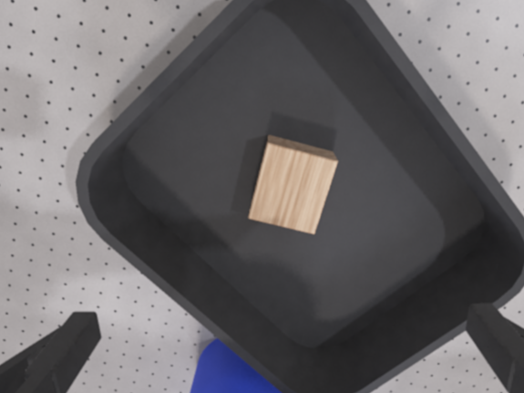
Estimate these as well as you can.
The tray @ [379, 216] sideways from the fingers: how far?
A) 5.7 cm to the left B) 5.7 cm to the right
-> B
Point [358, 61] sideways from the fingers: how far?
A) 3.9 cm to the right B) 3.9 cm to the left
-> A
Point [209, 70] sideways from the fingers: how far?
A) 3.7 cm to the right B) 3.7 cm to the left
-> B
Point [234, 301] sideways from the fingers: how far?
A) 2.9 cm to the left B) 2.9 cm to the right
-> A
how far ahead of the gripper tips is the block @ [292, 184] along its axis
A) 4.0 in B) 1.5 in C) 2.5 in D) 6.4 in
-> A
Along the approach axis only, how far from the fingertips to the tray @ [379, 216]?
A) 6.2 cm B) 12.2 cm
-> B
